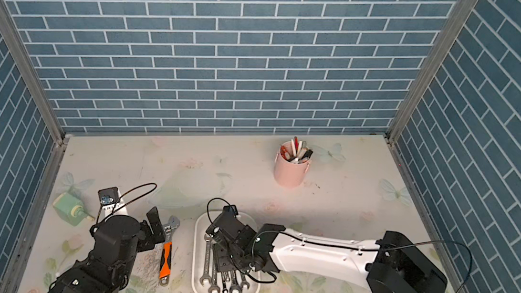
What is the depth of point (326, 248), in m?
0.557
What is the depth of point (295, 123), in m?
1.240
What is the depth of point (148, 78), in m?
1.090
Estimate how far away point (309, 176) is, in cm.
111.6
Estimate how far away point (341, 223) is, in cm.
101.0
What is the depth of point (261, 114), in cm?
120.4
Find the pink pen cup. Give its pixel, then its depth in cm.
(289, 172), 103.6 cm
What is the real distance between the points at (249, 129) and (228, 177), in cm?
23.2
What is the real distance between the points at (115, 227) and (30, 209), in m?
0.664
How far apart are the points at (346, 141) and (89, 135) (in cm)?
91.3
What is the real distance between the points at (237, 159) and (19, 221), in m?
0.689
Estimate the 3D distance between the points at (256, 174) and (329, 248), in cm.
57.6
